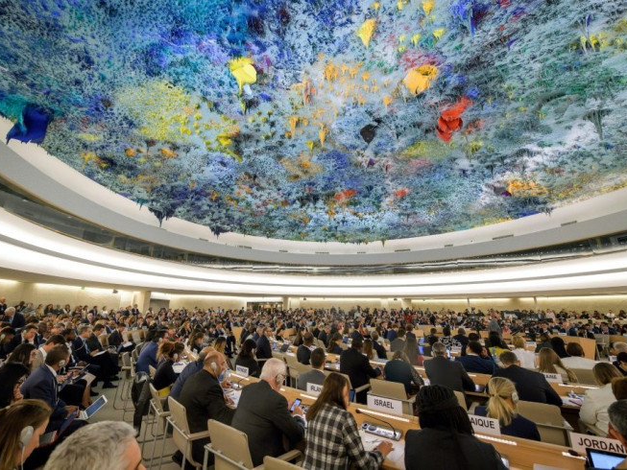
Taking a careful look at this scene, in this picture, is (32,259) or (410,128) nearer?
(410,128)

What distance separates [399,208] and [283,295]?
14821 mm

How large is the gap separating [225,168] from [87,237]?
6516 mm

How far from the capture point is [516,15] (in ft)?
15.7

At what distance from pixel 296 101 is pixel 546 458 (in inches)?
256

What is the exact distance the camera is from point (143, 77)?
5.55 m

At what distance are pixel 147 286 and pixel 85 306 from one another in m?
2.87

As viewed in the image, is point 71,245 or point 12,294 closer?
point 71,245

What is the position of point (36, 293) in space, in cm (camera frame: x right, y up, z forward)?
(-1355, -284, 1376)

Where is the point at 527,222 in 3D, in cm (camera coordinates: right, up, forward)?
(977, 59, 1397)

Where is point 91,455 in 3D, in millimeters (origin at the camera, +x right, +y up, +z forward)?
(-855, -847, 1092)

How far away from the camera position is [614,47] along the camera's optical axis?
528 centimetres

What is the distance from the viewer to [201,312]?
1751cm

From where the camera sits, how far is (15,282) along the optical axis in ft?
42.9

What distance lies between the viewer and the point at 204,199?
11126 mm

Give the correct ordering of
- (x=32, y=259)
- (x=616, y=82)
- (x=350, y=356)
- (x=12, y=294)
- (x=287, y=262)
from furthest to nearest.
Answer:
(x=287, y=262)
(x=12, y=294)
(x=32, y=259)
(x=616, y=82)
(x=350, y=356)

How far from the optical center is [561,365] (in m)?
5.19

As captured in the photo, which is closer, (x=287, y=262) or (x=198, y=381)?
(x=198, y=381)

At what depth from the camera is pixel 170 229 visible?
1427cm

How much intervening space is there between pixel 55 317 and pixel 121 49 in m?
9.99

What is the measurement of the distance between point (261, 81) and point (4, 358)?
7.37 m

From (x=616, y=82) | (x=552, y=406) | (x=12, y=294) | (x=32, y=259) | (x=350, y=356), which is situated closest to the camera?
(x=552, y=406)

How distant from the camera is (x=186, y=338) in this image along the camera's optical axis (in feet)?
34.1
